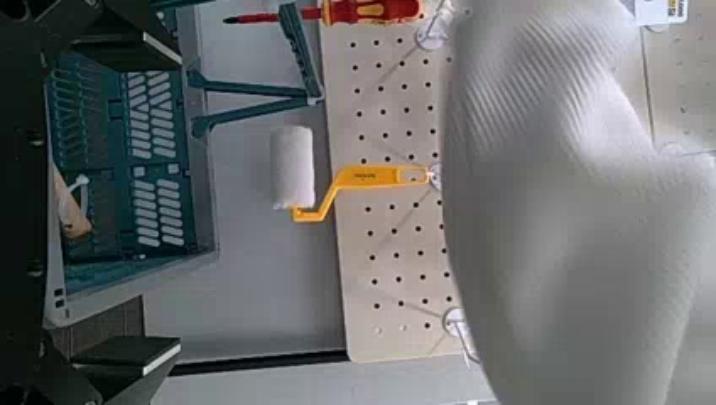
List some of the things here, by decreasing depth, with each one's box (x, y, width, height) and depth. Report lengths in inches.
1. beige pegboard: [643, 0, 73, 152]; 17.7 in
2. white pegboard hook: [415, 0, 38, 51]; 17.6 in
3. beige pegboard: [323, 10, 138, 353]; 17.5 in
4. white pegboard hook: [442, 307, 39, 61]; 17.2 in
5. teal plastic crate: [46, 54, 152, 240]; 13.3 in
6. wooden handled tool: [52, 164, 41, 76]; 12.4 in

